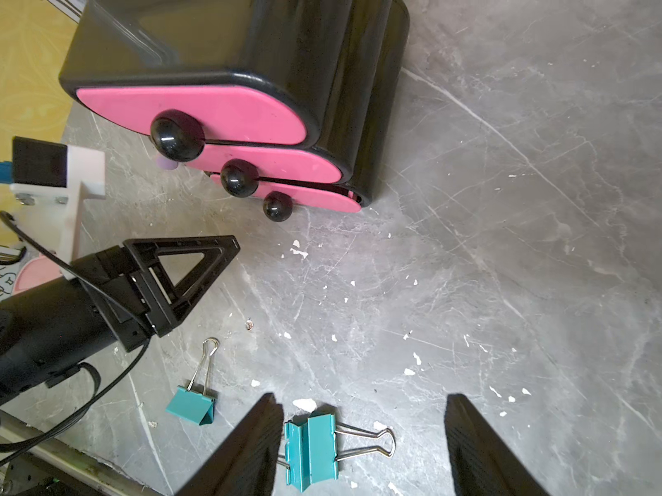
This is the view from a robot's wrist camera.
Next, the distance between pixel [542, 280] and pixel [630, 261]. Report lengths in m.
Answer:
0.066 m.
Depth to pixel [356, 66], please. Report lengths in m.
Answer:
0.215 m.
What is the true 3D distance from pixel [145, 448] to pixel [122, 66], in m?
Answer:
0.381 m.
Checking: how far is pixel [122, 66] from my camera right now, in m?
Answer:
0.179 m.
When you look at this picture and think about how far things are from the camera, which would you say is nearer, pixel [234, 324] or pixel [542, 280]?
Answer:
Pixel [542, 280].
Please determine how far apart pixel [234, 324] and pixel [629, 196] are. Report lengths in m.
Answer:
0.407 m.
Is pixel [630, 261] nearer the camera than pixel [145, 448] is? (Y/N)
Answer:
Y.
